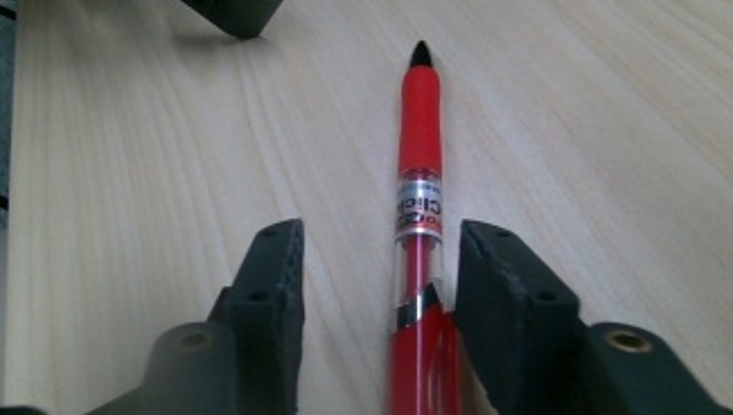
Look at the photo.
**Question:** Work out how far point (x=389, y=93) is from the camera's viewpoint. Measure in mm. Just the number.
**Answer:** 161

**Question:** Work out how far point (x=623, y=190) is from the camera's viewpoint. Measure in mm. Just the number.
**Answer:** 133

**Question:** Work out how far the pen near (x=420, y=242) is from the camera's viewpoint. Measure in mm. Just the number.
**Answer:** 119

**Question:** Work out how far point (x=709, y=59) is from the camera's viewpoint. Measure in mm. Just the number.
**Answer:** 156

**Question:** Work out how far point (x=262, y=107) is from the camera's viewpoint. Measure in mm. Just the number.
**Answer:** 163

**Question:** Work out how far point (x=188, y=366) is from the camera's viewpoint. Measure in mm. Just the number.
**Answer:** 60

